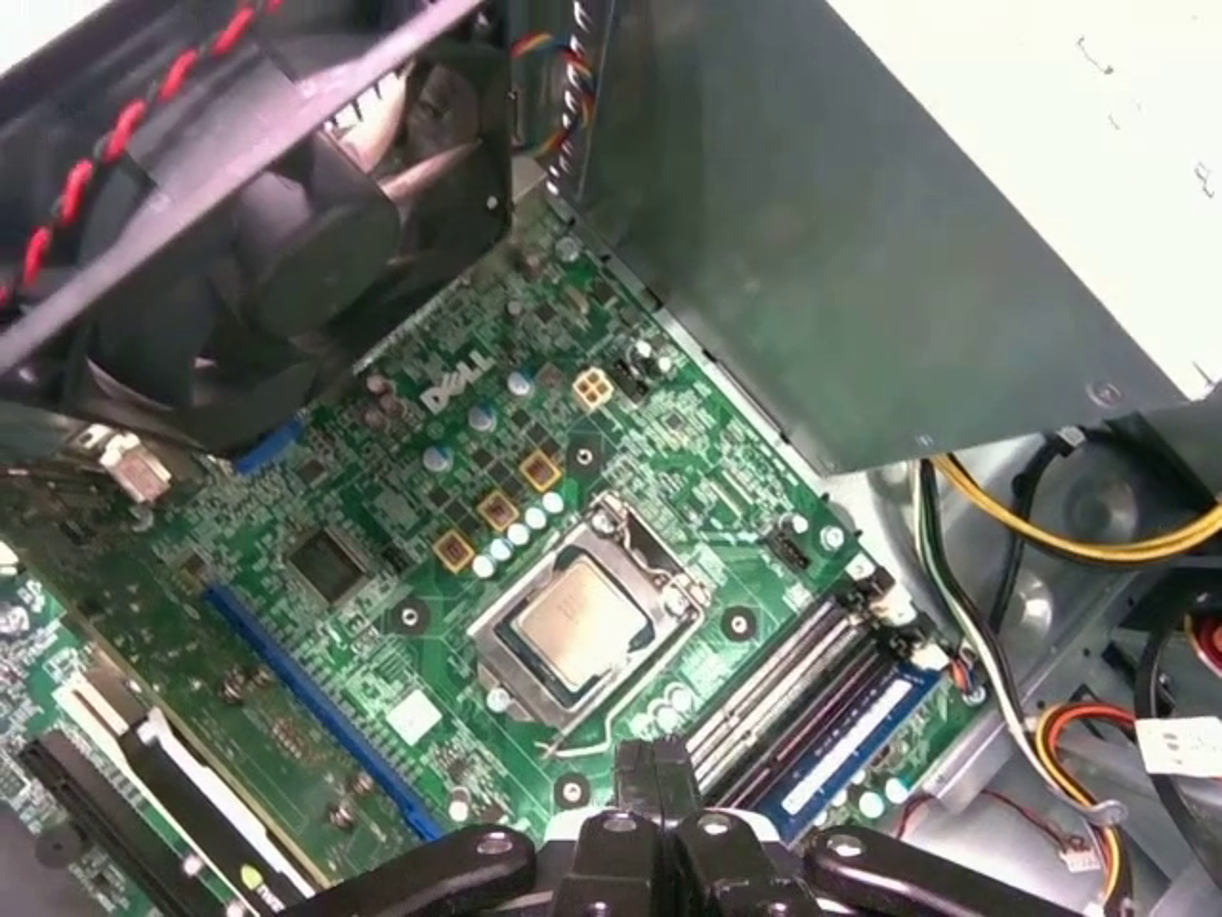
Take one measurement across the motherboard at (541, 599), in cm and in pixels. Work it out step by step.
Physical span ≈ 20.0 cm
Endpoints: (165, 807), (791, 462)
Span in the image = √((791 − 165)² + (807 − 462)²) = 715 px
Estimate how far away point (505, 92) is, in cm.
14.4
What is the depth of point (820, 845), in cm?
10.2
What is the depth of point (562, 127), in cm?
21.4
